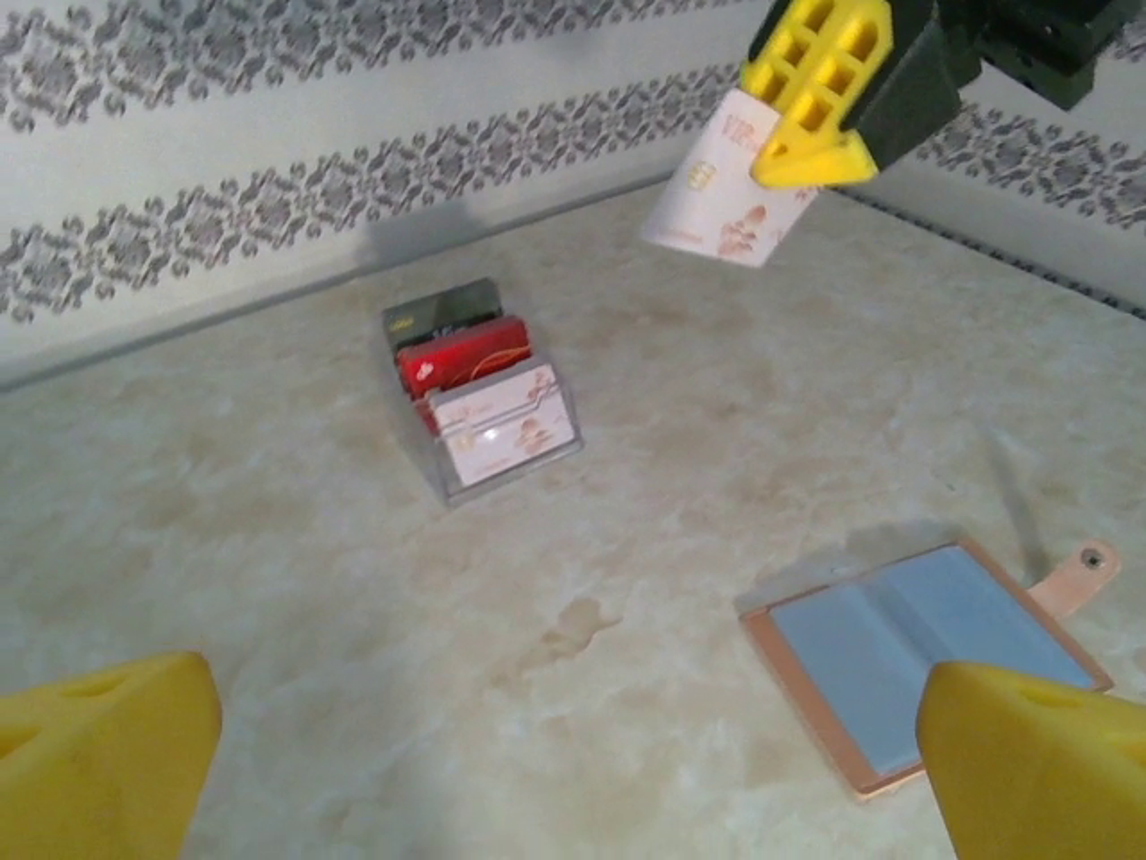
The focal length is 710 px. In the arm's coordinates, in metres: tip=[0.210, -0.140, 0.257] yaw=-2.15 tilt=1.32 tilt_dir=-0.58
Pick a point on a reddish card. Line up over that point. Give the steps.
Reddish card: pixel (455, 359)
Where the gripper would land: below the image
Error right in the image ≈ -0.071 m
Error up in the image ≈ 0.340 m
Image right, in the arm's axes = (cos(yaw), sin(yaw)) = (cos(-2.15), sin(-2.15)) = (-0.547, -0.837)
Image up, in the arm's axes = (-sin(yaw), cos(yaw)) = (0.837, -0.547)
Move = error right · image right + error up · image up = -0.071 · (-0.547, -0.837) + 0.340 · (0.837, -0.547) = (0.323, -0.127) m
Goal = tip + move = (0.210, -0.140) + (0.323, -0.127) = (0.533, -0.267) m
Distance to move = √(0.323² + (-0.127)²) = 0.347 m
Lined up before the move (within 0.02 m)? 0.347 ≥ 0.02, so no
